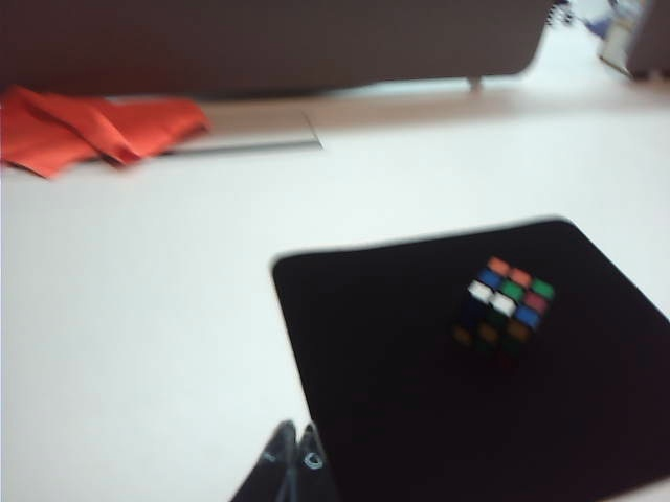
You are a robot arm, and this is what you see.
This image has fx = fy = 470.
From where the picture was taken, the spot at (89,383) is about 37.0cm away.
From the viewpoint of this photo, the cube at pixel (508,305) is 38.4cm away.
Of the pair the spot at (496,48) and the spot at (17,128), the one farther out is the spot at (496,48).
Comparing the spot at (194,226) and the spot at (15,352), the smaller distance from the camera belongs to the spot at (15,352).
